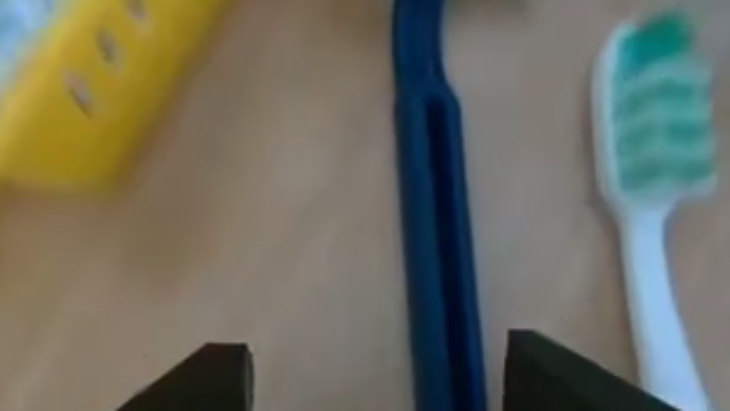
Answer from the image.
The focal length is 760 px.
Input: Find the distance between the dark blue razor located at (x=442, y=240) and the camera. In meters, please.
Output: 0.131 m.
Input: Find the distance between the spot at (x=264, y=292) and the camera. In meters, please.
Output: 0.134 m.
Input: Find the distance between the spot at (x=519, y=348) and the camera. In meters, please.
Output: 0.102 m.
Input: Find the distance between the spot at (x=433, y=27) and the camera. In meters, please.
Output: 0.140 m.
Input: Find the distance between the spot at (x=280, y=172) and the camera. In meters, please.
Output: 0.139 m.
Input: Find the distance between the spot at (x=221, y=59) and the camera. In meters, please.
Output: 0.144 m.
